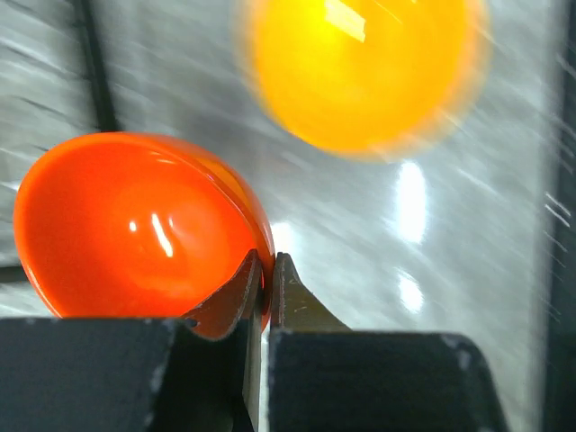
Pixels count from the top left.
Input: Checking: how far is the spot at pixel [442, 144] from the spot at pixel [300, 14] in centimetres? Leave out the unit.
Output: 14
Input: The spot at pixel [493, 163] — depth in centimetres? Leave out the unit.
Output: 26
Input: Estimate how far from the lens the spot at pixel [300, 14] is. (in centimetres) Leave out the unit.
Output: 21
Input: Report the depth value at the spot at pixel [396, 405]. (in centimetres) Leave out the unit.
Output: 3
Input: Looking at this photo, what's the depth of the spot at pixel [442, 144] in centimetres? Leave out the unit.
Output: 26
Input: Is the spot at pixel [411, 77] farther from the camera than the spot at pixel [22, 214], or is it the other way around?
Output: spot at pixel [411, 77]
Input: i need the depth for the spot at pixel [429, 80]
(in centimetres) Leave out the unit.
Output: 23
